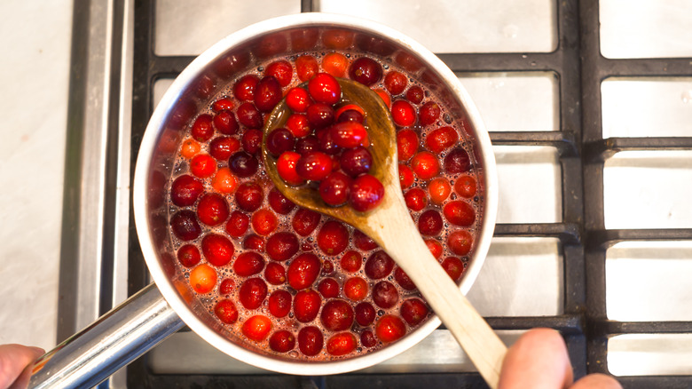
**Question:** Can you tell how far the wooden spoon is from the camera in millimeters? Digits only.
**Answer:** 326

